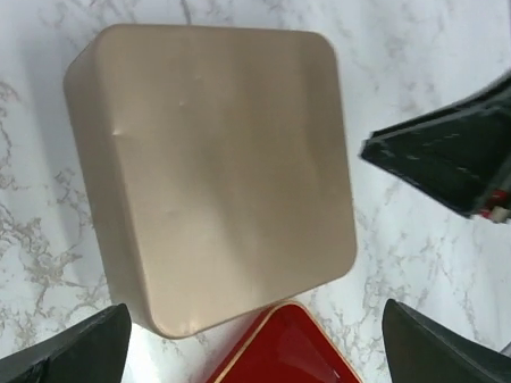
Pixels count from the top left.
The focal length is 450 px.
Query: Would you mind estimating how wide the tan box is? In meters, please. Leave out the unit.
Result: 0.19
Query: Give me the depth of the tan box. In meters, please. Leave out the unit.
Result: 0.27
